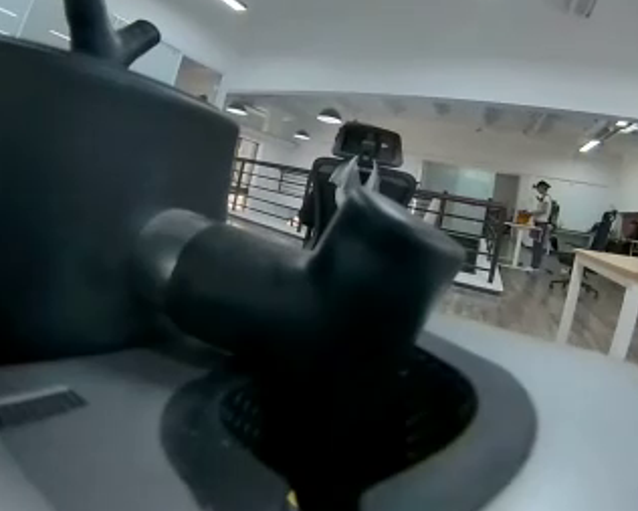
How far into the scene is the point at (245, 23), counting from the camera?
=> ~4.27 m
Compute the depth of the point at (485, 154) in camera coordinates.
=> ~4.63 m
Quick check: how far is the point at (384, 3) from the point at (245, 23)?
=> ~2.64 m
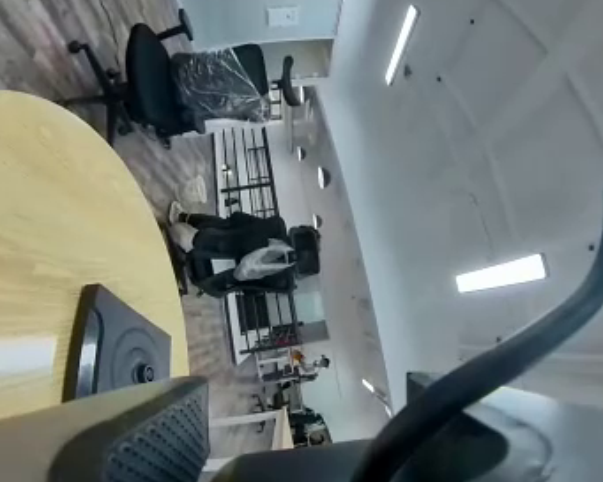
How far into the scene is the point at (347, 108), counting from the camera?
=> ~4.78 m
Compute the depth of the point at (108, 126) in camera coordinates.
=> ~1.24 m
Quick check: how far is the point at (455, 163) from the point at (151, 140)?
=> ~3.94 m
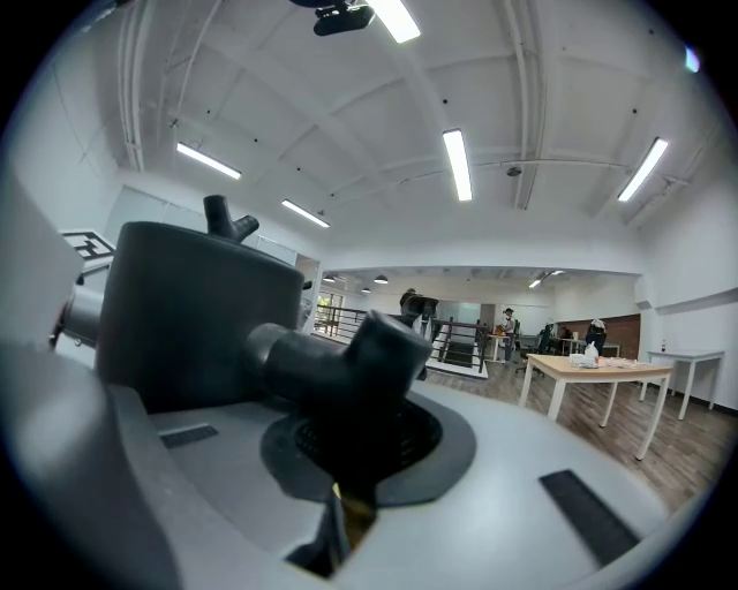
How far into the scene is the point at (270, 219), counting from the camera?
=> ~4.06 m
Compute the depth of the point at (311, 294) in camera coordinates.
=> ~5.32 m
Quick check: how far is the point at (270, 219) from the point at (496, 391)?
=> ~6.06 m
